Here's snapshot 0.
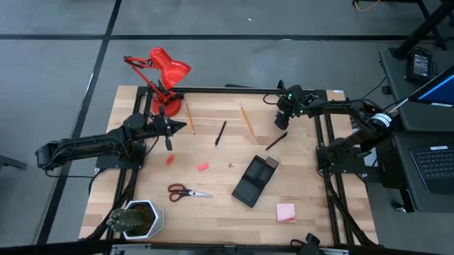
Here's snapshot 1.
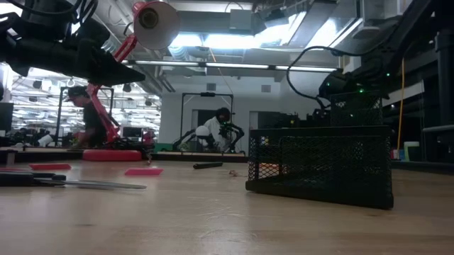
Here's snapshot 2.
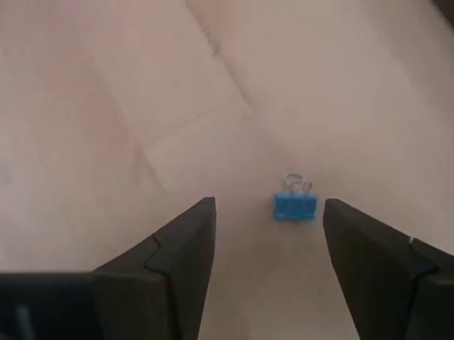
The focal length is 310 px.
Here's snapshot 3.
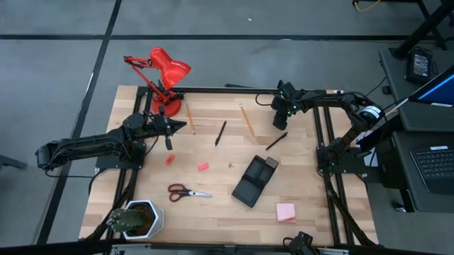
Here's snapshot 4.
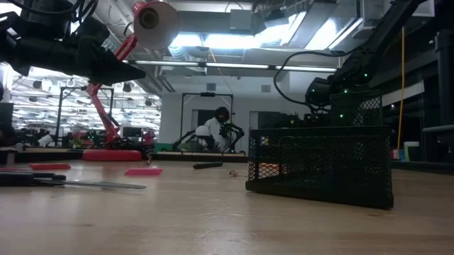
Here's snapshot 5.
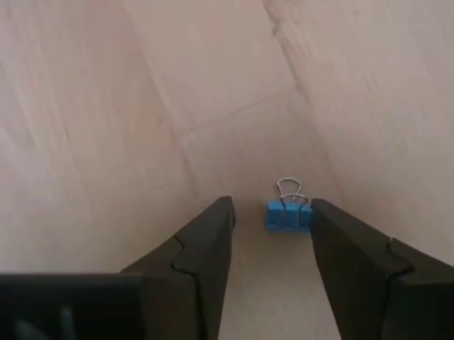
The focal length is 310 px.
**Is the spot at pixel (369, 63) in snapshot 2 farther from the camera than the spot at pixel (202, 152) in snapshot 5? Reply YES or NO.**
YES.

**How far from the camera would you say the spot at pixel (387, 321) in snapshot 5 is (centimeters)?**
5.8 centimeters.

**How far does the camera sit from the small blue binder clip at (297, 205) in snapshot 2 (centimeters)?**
11.9 centimeters.

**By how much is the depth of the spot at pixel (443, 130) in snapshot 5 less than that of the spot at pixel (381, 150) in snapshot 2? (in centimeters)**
2.0 centimeters.

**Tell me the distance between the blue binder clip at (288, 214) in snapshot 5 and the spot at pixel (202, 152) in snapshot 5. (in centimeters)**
3.6 centimeters.

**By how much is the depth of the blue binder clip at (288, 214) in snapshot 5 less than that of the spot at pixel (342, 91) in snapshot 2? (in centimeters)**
2.7 centimeters.

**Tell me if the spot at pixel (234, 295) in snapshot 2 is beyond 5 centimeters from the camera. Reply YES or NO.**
YES.

